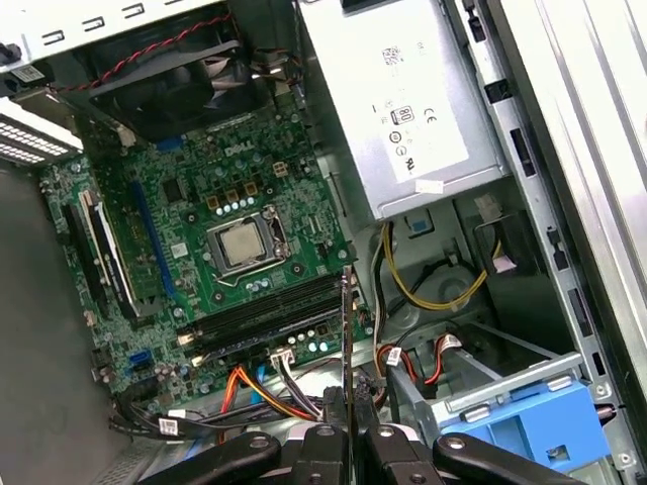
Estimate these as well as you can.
Q1. the depth at the spot at (617,281)?
A1. 8.1 in

Q2. Looking at this photo, what's the depth of the spot at (113,105)?
A2. 9.3 in

Q3. By what amount is the spot at (79,276) deeper than the spot at (569,213)?
A3. 5.9 in

